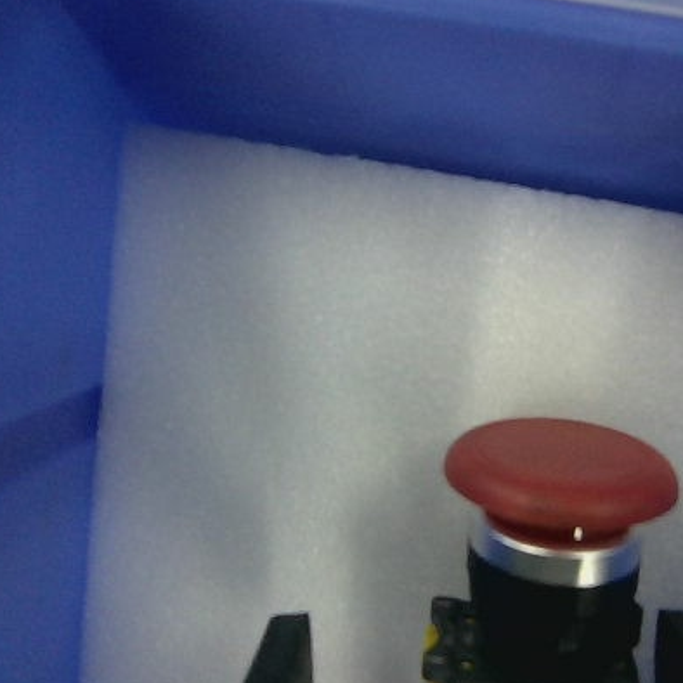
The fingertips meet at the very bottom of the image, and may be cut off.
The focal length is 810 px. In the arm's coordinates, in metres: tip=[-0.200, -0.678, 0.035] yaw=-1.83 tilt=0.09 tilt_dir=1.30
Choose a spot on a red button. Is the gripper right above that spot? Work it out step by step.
Red button: at (555, 482)
Where the gripper would land: (482, 650)
Offset right in the picture ≈ 0.012 m
Offset up in the picture ≈ 0.040 m
Picture right, in the arm's axes = (cos(yaw), sin(yaw)) = (cos(-1.83), sin(-1.83)) = (-0.256, -0.967)
Picture up, in the arm's axes = (-sin(yaw), cos(yaw)) = (0.967, -0.256)
Move = offset right × picture right + offset up × picture up = 0.012 × (-0.256, -0.967) + 0.040 × (0.967, -0.256) = (0.036, -0.022) m
New position = tip + move = (-0.200, -0.678) + (0.036, -0.022) = (-0.164, -0.700) m
Length of the move = √(0.036² + (-0.022)²) = 0.042 m
Lined up (within 0.02 m)? 0.042 ≥ 0.02, so no
